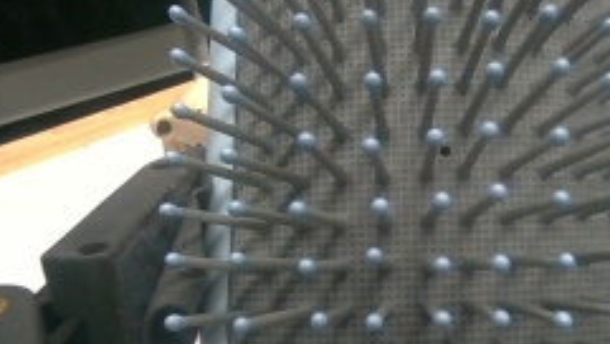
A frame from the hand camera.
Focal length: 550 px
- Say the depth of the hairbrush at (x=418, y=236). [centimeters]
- 10 centimeters
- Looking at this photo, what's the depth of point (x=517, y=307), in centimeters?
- 9 centimeters
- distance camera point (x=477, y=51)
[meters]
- 0.10 meters
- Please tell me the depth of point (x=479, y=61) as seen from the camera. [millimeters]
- 107 millimeters
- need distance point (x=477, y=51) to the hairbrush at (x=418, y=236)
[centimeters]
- 4 centimeters
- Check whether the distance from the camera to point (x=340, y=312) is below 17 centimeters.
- yes
